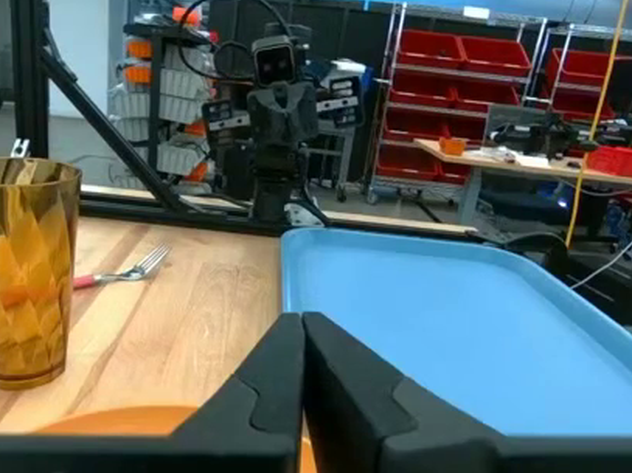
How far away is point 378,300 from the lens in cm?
58.4

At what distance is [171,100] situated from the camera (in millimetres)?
2618

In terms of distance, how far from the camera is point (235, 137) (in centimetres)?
58.1

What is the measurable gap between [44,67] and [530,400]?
69.0cm

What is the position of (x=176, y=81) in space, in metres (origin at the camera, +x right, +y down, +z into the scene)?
(-0.738, -0.817, 2.584)

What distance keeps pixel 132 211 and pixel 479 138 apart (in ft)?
12.624

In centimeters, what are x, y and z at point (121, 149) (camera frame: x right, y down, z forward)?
(-27.9, -12.5, 69.4)

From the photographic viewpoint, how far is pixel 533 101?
163.42 inches

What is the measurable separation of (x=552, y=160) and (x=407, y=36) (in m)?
1.781

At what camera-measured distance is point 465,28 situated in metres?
4.249

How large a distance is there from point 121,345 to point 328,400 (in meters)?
0.381

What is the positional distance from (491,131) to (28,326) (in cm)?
283.5

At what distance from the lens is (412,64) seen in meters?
4.005

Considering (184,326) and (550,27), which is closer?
(184,326)

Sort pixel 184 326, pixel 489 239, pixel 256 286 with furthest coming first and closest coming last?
pixel 489 239 → pixel 256 286 → pixel 184 326

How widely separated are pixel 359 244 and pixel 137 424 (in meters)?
0.487

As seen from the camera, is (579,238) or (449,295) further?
(579,238)

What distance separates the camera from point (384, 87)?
4.103 m

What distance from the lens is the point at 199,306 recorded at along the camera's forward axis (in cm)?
50.6

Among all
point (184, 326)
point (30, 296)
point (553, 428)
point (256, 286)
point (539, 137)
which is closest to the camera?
point (30, 296)

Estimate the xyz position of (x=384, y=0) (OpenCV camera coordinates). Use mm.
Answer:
(579, -2068, 4551)

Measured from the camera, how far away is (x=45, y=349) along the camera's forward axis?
1.118ft

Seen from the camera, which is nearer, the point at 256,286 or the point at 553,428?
the point at 553,428
